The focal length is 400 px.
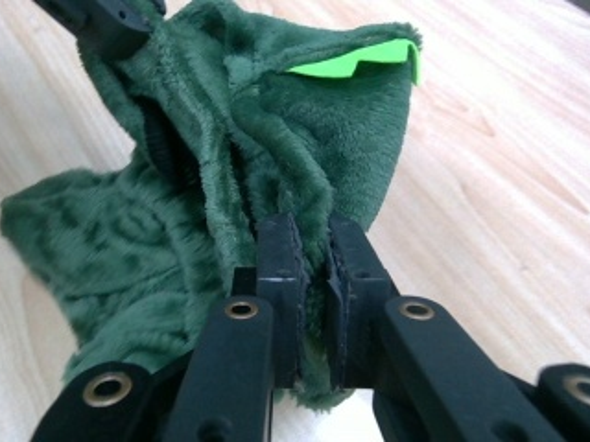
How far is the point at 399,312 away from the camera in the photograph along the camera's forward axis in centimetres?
6.9

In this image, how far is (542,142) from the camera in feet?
0.90

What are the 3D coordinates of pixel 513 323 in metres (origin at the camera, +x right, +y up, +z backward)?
(0.109, -0.051, -0.207)

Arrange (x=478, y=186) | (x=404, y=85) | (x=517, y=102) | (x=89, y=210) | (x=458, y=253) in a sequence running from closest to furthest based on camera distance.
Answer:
(x=404, y=85), (x=89, y=210), (x=458, y=253), (x=478, y=186), (x=517, y=102)

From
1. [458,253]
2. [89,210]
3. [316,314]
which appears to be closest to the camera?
[316,314]

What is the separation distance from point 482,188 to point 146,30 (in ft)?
0.67

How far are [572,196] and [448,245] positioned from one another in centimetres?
9.4

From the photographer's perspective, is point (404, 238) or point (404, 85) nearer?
point (404, 85)

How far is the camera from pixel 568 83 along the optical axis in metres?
0.31

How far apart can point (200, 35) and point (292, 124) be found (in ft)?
0.20

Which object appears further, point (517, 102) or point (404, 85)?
point (517, 102)

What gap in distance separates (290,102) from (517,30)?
31.3 centimetres

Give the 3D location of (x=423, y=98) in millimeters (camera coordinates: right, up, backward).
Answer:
(89, 85, -283)

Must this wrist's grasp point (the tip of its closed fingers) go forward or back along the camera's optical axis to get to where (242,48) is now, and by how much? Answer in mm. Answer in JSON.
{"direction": "forward", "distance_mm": 27}

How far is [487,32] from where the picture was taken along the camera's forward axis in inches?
13.09

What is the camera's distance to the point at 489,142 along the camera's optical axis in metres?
0.27

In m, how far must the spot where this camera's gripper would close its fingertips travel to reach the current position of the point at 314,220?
0.02

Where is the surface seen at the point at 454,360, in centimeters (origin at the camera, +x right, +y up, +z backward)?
(2.2, -2.0, -5.8)

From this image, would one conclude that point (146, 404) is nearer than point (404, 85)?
Yes

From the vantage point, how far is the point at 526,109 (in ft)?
0.95

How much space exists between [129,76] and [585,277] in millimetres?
248

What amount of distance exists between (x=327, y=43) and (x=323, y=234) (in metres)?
0.06

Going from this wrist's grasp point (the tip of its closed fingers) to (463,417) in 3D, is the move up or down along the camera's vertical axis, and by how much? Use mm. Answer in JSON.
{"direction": "down", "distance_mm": 17}

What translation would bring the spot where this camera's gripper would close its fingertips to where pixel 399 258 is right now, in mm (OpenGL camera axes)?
(53, -14, -105)

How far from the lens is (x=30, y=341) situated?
17.4cm

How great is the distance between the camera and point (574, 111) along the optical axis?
294 millimetres

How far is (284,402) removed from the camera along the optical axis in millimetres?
175
